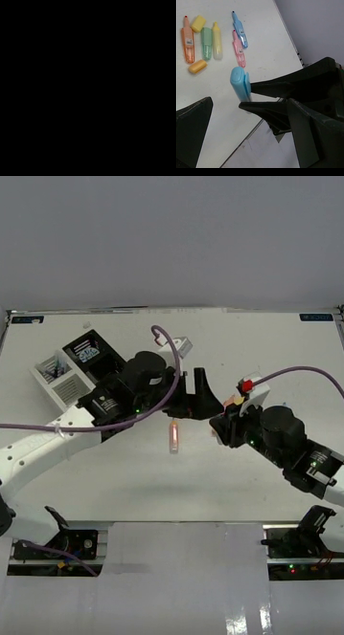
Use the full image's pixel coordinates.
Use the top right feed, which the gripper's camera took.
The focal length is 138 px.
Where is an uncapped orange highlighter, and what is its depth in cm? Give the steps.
Location: (187, 46)
Edges: (185, 15), (190, 63)
Apparent size = sqrt((190 - 185)^2 + (63 - 15)^2) = 48 px
Actual size: about 11.8 cm
Depth = focal length * actual size / apparent size = 138 * 11.8 / 48 = 33.9 cm
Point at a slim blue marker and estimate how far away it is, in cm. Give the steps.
Location: (239, 29)
Edges: (232, 11), (246, 47)
Apparent size = sqrt((246 - 232)^2 + (47 - 11)^2) = 39 px
Actual size: about 11.7 cm
Depth = focal length * actual size / apparent size = 138 * 11.7 / 39 = 41.4 cm
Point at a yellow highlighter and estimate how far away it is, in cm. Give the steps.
Location: (217, 42)
Edges: (215, 21), (218, 59)
Apparent size = sqrt((218 - 215)^2 + (59 - 21)^2) = 38 px
Actual size: about 10.5 cm
Depth = focal length * actual size / apparent size = 138 * 10.5 / 38 = 38.1 cm
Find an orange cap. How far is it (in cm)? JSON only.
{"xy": [198, 67], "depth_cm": 32.9}
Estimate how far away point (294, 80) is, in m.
0.175
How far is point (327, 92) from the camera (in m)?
0.156
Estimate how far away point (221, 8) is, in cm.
40.1
